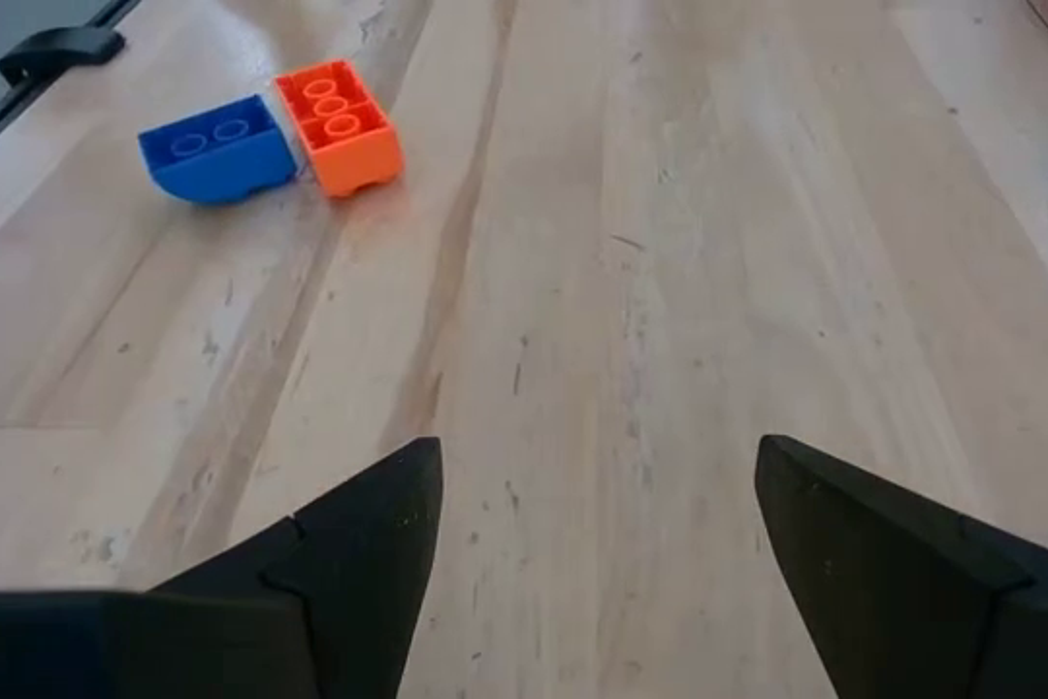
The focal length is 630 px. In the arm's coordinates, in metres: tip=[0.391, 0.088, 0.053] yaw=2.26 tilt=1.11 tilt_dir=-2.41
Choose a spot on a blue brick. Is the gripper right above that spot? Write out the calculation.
Blue brick: at (216, 156)
Going straight down, the gripper lands at: (602, 581)
Gap right in the image ≈ -0.128 m
Gap up in the image ≈ 0.146 m
Image right, in the arm's axes = (cos(yaw), sin(yaw)) = (cos(2.26), sin(2.26)) = (-0.636, 0.772)
Image up, in the arm's axes = (-sin(yaw), cos(yaw)) = (-0.772, -0.636)
Move = gap right × image right + gap up × image up = -0.128 × (-0.636, 0.772) + 0.146 × (-0.772, -0.636) = (-0.031, -0.192) m
New position = tip + move = (0.391, 0.088) + (-0.031, -0.192) = (0.360, -0.104) m
Distance to move = √((-0.031)² + (-0.192)²) = 0.194 m
Lined up (within 0.02 m)? 0.194 ≥ 0.02, so no
